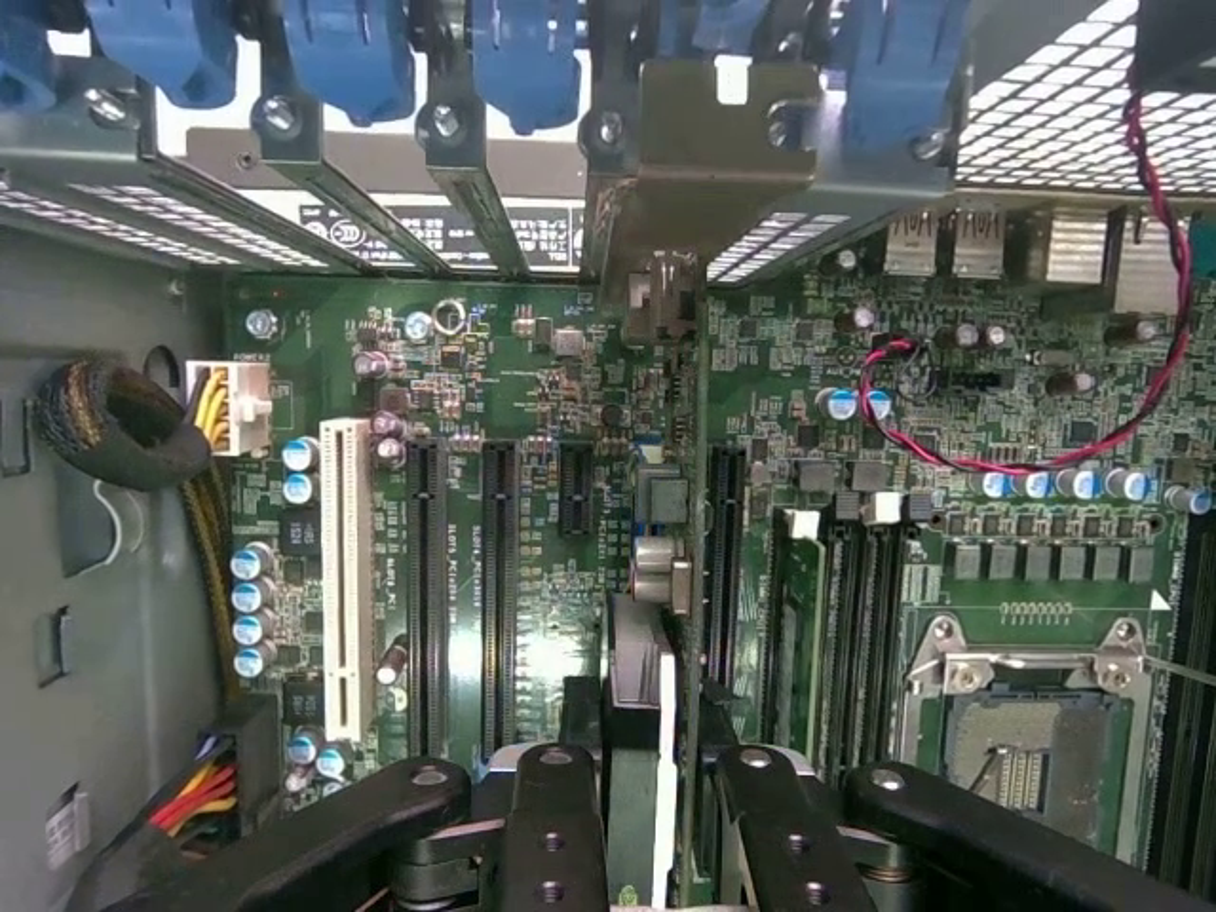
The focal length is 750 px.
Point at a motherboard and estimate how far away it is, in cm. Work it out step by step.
Location: (487, 464)
Opposite edges: (234, 516), (1180, 580)
Size in the image = sqrt((1180 - 234)^2 + (580 - 516)^2) = 948 px
Physical size ≈ 27.3 cm
Distance from the camera = focal length * physical size / size in the image = 750 * 27.3 / 948 = 21.6 cm
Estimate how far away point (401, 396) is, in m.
0.201
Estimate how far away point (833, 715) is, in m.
0.217
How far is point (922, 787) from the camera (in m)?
0.099
